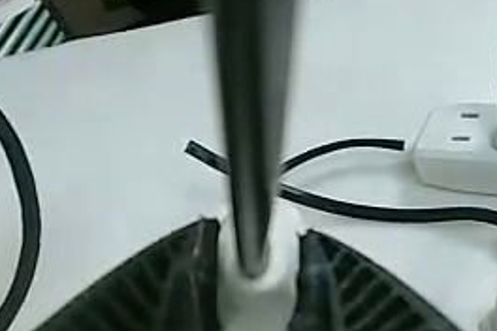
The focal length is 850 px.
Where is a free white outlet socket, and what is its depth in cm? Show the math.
Location: (454, 155)
Endpoints: (478, 191), (488, 103)
Apparent span = √((488 - 478)² + (191 - 103)²) = 89 px
Physical span ≈ 3.4 cm
Depth = focal length · physical span / apparent span = 850 · 3.4 / 89 = 32.5 cm
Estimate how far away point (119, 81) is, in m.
0.466
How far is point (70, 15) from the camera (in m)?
1.335
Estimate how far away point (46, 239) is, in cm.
38.2
